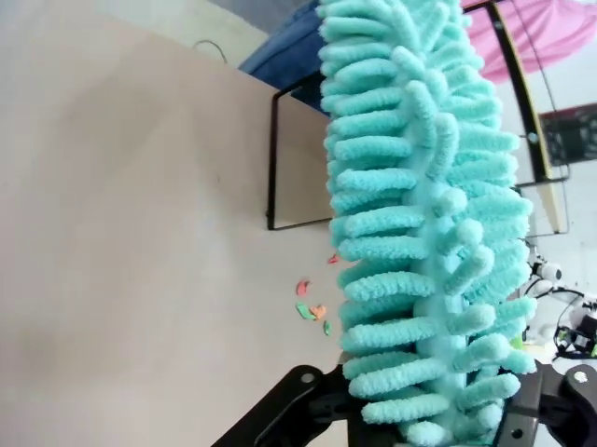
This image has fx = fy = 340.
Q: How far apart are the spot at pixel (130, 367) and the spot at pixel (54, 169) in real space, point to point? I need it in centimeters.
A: ~24.2 centimeters
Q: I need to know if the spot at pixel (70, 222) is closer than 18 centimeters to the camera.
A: no
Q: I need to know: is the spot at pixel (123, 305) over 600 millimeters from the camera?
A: no
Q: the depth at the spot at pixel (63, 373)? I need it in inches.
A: Roughly 10.2 inches from the viewpoint.
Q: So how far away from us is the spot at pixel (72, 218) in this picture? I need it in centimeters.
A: Around 30.5 centimeters.
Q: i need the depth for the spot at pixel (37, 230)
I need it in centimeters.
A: That's 26.2 centimeters.
